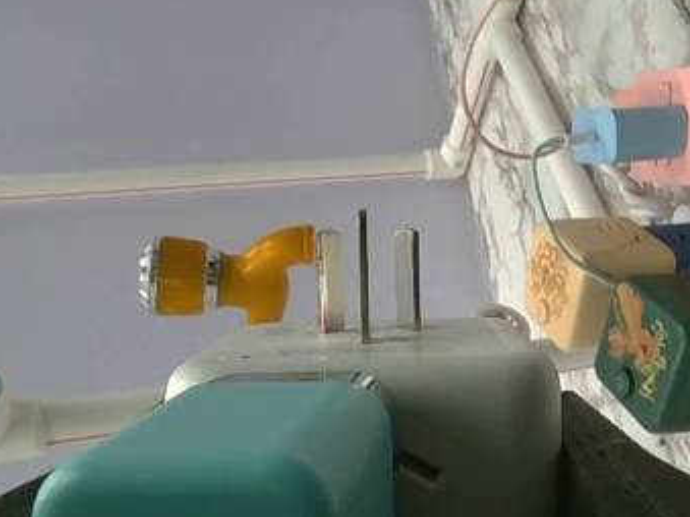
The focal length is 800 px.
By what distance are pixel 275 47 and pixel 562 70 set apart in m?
0.377

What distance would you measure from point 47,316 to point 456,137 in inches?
17.70

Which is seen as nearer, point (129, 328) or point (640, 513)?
point (640, 513)

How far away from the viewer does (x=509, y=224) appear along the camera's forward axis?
2.642 feet

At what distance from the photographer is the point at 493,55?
779mm

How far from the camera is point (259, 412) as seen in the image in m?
0.083

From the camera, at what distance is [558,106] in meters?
0.689

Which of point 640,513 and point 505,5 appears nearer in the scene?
point 640,513

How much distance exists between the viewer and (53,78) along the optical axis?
0.868 meters

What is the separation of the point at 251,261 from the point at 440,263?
0.505 m

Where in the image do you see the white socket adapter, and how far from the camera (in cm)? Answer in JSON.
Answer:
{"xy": [454, 426], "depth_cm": 10.4}

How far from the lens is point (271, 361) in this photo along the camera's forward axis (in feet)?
0.367

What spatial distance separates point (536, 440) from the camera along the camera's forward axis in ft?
0.342

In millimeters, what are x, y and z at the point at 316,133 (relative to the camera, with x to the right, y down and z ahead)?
(-30, -138, 904)

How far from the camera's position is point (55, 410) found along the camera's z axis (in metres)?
0.440

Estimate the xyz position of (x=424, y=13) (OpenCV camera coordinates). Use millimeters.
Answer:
(100, -303, 1005)

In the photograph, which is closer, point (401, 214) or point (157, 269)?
point (157, 269)

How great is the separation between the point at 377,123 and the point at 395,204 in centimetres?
10.2
